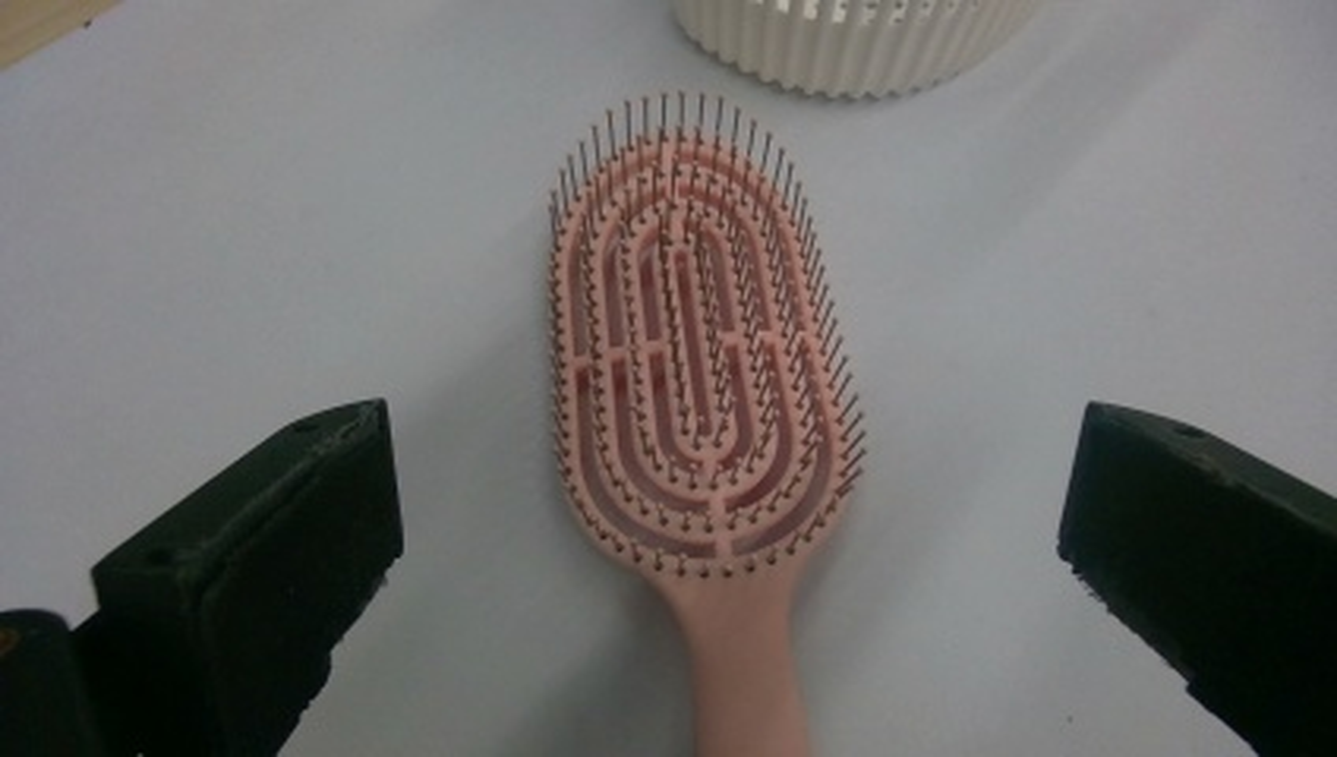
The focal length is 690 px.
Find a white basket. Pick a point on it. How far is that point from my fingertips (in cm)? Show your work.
Where the fingertips would meet: at (727, 424), depth: about 11.4 cm
White basket: at (852, 48), depth: about 19.5 cm
Ahead = object depth - fingertip depth = 19.5 - 11.4 = 8.1 cm
Right of the fingertips: about 4.3 cm
Down from the fingertips: about -10.2 cm
Total distance = sqrt(ahead^2 + right^2 + down^2) = sqrt(8.1^2 + 4.3^2 + (-10.2)^2) = 13.7 cm
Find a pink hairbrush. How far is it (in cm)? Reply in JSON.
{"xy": [704, 399], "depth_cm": 17.3}
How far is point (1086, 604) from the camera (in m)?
0.160
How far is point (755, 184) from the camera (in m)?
0.193
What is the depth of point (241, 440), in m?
0.181
